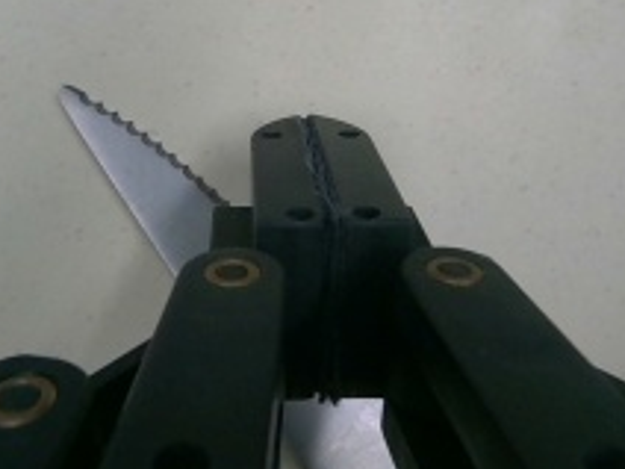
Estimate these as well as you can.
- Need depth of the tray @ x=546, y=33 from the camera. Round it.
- 12cm
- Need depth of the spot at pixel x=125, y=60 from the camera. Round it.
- 11cm
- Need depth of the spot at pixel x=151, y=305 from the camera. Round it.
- 11cm
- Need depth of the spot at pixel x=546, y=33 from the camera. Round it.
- 12cm
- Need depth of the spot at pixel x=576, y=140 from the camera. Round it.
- 12cm
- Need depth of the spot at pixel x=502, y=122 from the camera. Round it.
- 12cm
